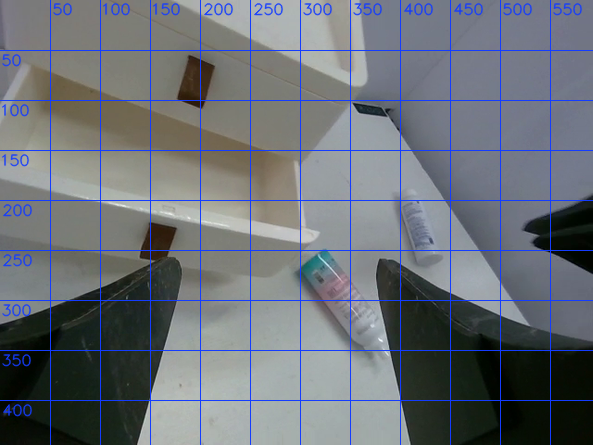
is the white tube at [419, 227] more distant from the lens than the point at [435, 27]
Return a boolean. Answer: False
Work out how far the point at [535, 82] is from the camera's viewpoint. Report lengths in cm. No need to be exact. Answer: 71
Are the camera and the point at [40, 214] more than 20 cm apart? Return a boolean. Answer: True
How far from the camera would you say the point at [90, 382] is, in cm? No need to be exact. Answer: 9
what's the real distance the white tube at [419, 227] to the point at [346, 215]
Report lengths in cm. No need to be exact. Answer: 14
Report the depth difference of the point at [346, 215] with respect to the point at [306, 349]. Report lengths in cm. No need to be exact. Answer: 17
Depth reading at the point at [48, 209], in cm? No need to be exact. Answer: 25
